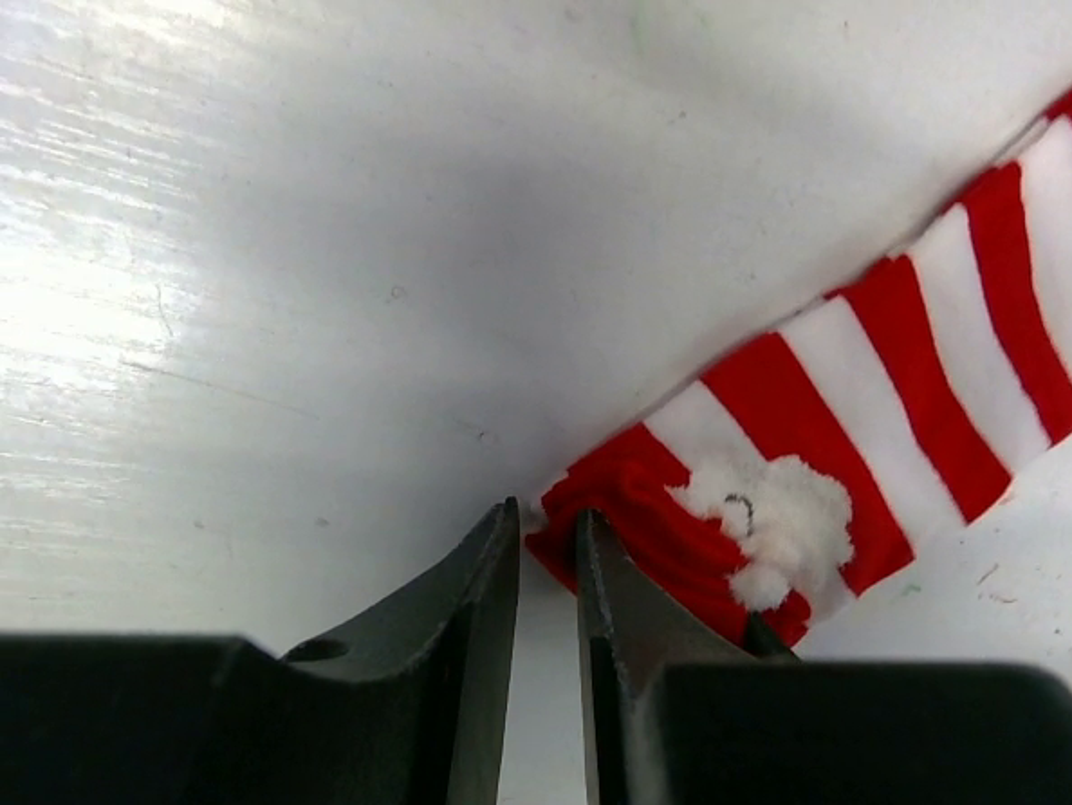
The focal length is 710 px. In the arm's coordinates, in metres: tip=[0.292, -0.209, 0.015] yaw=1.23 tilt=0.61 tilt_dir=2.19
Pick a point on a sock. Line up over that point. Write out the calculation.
Sock: at (849, 452)
Spot straight below the gripper: (539, 511)
Offset right in the picture ~ 0.075 m
Offset up in the picture ~ 0.006 m
Picture right, in the arm's axes = (cos(yaw), sin(yaw)) = (cos(1.23), sin(1.23)) = (0.334, 0.942)
Picture up, in the arm's axes = (-sin(yaw), cos(yaw)) = (-0.942, 0.334)
Move = offset right * picture right + offset up * picture up = 0.075 * (0.334, 0.942) + 0.006 * (-0.942, 0.334) = (0.019, 0.073) m
Goal = tip + move = (0.292, -0.209) + (0.019, 0.073) = (0.311, -0.136) m
Length of the move = sqrt(0.019**2 + 0.073**2) = 0.075 m
Already lined up (within 0.02 m)? 0.075 >= 0.02, so no
